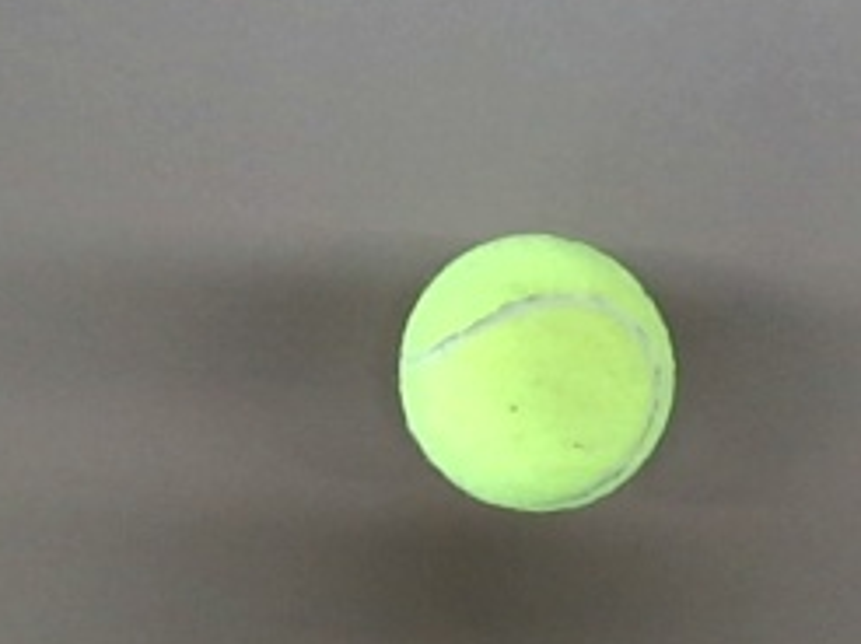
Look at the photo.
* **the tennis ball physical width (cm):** 6.4
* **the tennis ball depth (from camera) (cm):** 30.4
